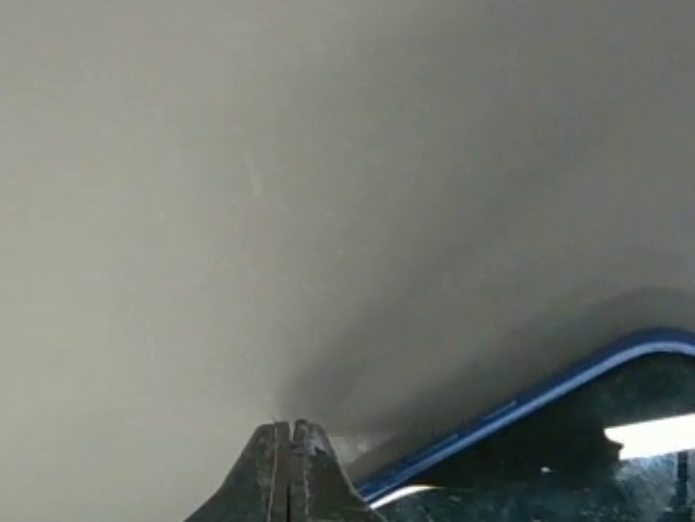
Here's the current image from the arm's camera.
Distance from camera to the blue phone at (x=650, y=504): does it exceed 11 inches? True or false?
False.
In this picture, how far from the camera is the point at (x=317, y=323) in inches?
5.9
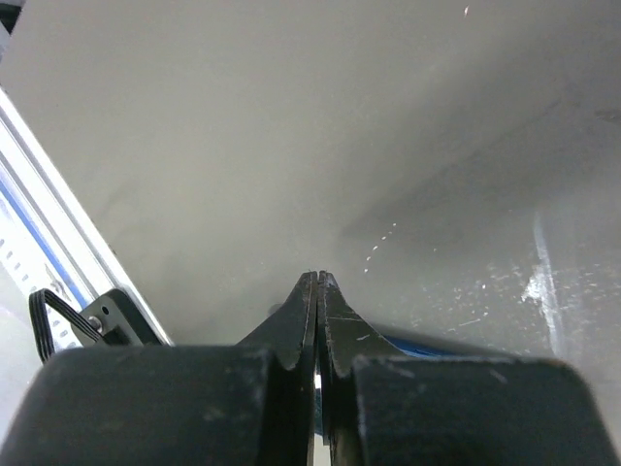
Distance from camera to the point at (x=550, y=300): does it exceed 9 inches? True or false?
False.
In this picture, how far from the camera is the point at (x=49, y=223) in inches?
10.5
